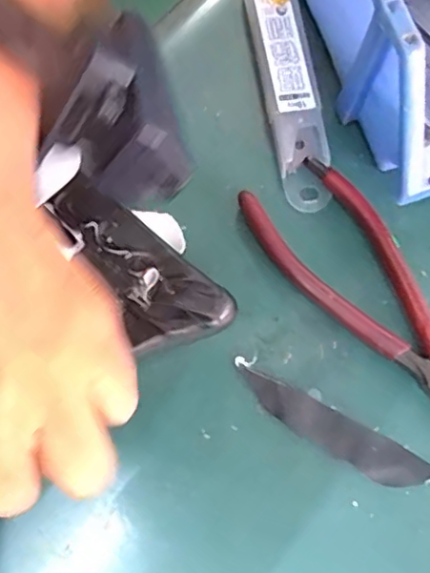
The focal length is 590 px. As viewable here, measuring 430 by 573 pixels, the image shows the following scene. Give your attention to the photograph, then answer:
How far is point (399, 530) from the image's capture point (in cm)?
24.7

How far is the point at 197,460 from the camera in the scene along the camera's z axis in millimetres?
255

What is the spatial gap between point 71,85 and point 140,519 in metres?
0.171

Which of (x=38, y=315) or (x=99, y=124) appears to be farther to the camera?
(x=99, y=124)

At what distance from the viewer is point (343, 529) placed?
0.247 meters

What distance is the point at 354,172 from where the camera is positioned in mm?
303

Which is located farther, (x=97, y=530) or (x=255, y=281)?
(x=255, y=281)

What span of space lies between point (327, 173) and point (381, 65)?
0.173ft

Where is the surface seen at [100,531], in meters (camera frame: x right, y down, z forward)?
(-0.048, 0.102, 0.245)

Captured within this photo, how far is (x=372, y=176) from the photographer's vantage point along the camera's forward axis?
0.301m

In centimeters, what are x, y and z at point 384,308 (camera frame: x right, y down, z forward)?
(7.9, 1.0, 27.7)

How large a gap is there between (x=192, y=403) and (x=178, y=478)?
3.2 cm

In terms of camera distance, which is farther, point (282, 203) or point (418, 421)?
point (282, 203)

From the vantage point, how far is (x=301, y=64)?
0.301 meters

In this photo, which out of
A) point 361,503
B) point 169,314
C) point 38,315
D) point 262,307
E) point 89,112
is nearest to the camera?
point 38,315

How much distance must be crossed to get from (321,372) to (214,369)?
49mm

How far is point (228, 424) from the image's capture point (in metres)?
0.259

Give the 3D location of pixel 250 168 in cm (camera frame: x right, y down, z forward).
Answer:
(1.8, -5.9, 30.1)

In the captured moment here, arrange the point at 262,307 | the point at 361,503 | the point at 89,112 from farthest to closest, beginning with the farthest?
the point at 262,307 > the point at 361,503 > the point at 89,112

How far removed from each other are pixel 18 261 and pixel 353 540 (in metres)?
0.179

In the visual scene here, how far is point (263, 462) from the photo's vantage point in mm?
255

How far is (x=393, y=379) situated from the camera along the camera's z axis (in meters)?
0.267

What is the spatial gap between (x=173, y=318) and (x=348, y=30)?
165 millimetres
